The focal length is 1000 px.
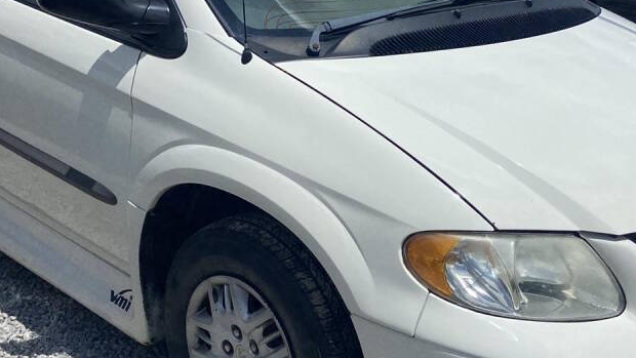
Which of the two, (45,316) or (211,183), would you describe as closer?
(211,183)

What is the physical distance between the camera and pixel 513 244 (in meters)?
2.37

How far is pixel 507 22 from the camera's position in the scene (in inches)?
126

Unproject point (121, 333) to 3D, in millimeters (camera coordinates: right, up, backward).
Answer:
(-721, -567, -3679)

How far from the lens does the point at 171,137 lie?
2.82 meters

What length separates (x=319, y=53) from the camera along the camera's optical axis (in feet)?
9.03

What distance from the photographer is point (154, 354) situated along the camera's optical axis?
3538 mm

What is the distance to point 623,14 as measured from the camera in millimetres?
6495

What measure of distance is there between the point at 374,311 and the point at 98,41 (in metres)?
1.28

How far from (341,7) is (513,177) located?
0.88 metres

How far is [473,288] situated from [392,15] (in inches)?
39.6

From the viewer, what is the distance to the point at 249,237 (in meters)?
2.67

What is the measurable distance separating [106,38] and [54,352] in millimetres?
1182

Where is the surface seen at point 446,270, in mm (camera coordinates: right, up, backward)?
(302, -214, -2361)

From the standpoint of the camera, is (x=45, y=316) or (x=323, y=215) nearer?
(x=323, y=215)

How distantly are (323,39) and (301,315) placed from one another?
786 mm

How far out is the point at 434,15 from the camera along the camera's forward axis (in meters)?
3.08

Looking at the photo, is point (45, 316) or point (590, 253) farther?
point (45, 316)

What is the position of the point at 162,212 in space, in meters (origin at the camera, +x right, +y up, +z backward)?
(-0.46, -0.10, -2.98)

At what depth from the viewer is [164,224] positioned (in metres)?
3.02

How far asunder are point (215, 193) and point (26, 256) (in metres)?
0.98
